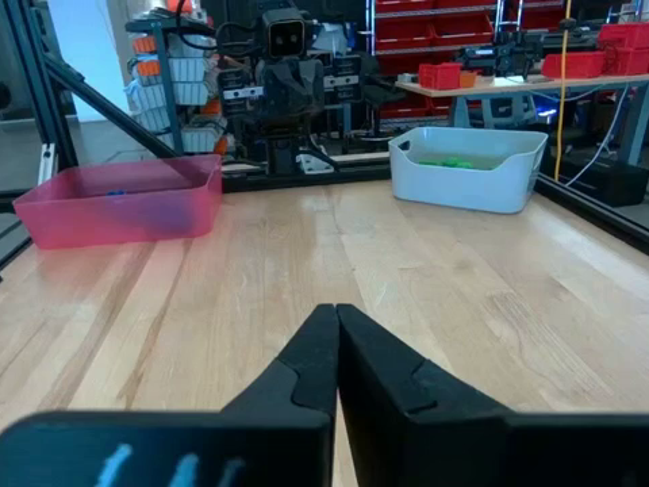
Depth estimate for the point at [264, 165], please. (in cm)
77.4
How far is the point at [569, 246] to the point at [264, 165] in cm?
48.9
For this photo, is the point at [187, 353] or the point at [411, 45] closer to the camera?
point at [187, 353]
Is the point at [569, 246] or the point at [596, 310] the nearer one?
point at [596, 310]
